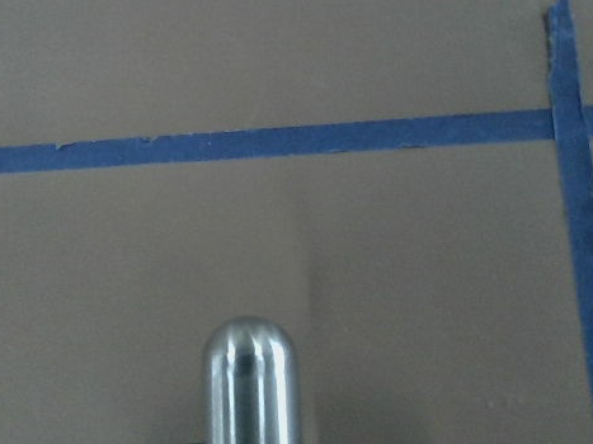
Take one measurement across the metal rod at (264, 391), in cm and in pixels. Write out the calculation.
Real span: about 2.4 cm
Endpoints: (206, 391), (297, 391)
Span in pixels = 297 - 206 = 91 px
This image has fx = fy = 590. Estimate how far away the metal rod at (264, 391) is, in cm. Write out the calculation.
Distance from the camera = focal length * real span / span in pixels = 590 * 2.4 / 91 = 15.6 cm
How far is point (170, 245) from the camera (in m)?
0.198
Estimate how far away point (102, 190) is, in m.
0.205
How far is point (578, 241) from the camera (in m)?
0.177
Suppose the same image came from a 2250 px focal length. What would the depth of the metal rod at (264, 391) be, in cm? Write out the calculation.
Distance from the camera = focal length * real span / span in pixels = 2250 * 2.4 / 91 = 59.3 cm
